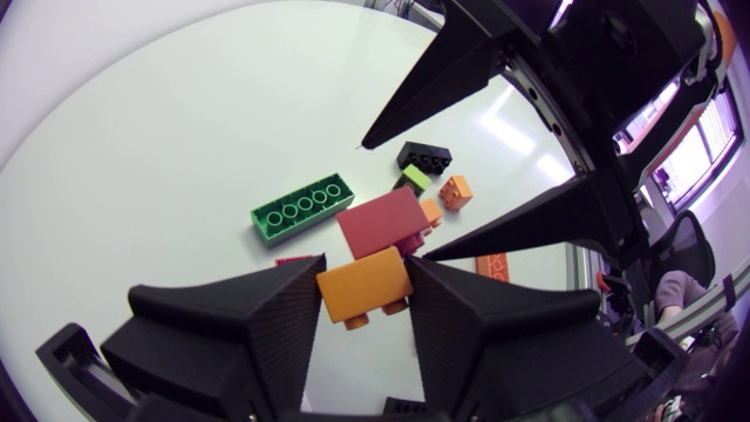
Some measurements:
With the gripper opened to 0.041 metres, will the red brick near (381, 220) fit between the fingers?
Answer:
yes
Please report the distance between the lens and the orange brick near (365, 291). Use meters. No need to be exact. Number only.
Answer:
0.09
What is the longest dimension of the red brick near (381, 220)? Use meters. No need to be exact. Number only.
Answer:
0.03
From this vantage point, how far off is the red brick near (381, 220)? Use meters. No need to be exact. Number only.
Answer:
0.10
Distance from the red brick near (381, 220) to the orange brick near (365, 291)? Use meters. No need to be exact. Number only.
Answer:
0.03
